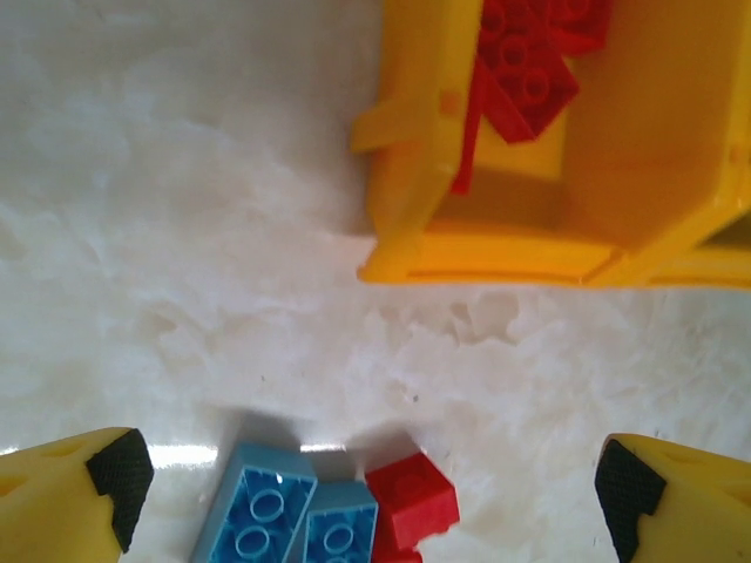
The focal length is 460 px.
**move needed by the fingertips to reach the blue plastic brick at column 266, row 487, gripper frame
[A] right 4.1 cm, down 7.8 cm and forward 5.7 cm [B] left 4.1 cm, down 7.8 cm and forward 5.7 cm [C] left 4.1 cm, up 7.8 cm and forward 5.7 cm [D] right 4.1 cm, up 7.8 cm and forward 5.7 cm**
B

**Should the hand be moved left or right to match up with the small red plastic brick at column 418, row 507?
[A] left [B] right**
B

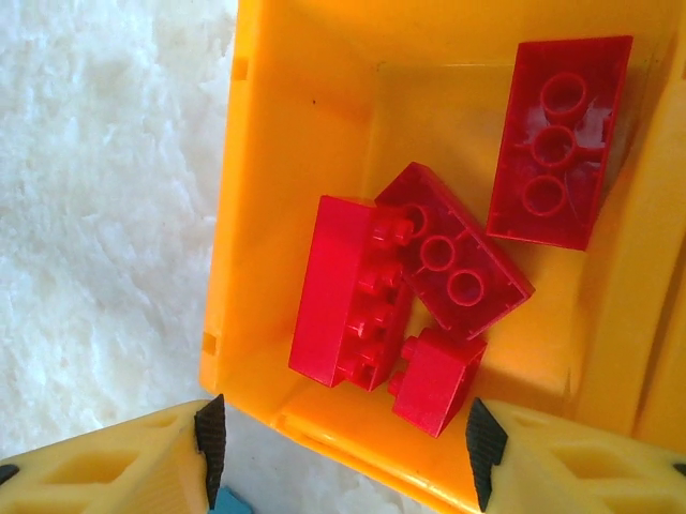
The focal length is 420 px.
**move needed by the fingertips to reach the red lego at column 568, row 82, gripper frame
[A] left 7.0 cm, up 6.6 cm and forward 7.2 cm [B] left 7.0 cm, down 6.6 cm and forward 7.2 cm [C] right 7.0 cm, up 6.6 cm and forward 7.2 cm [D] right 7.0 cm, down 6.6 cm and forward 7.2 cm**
C

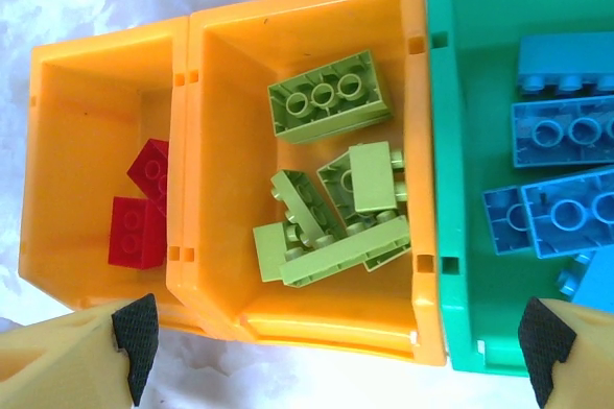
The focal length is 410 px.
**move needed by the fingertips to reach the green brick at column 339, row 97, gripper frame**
right 0.3 cm, up 0.6 cm and forward 15.6 cm

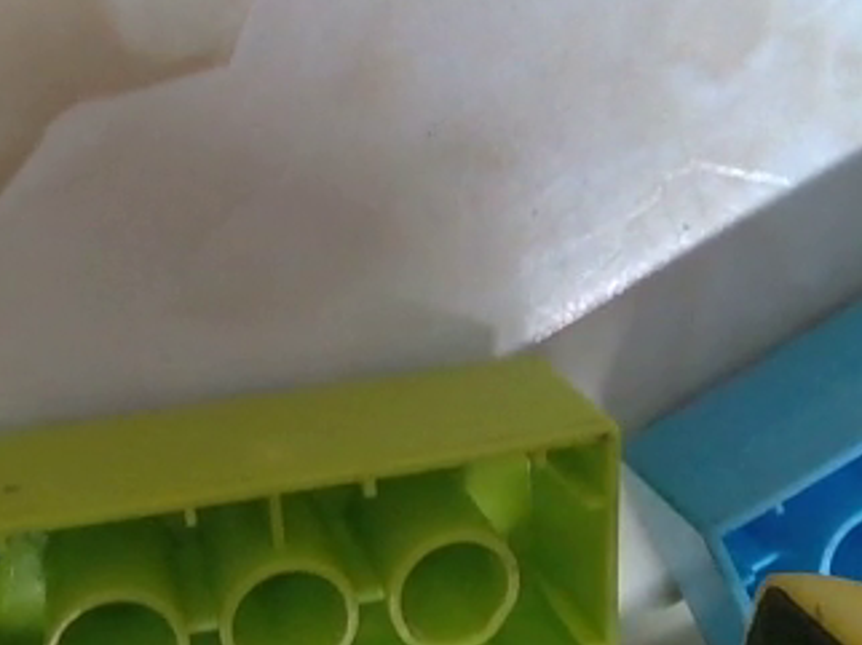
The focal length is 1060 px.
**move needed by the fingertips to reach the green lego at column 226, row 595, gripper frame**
left 0.5 cm, up 0.0 cm and forward 0.3 cm

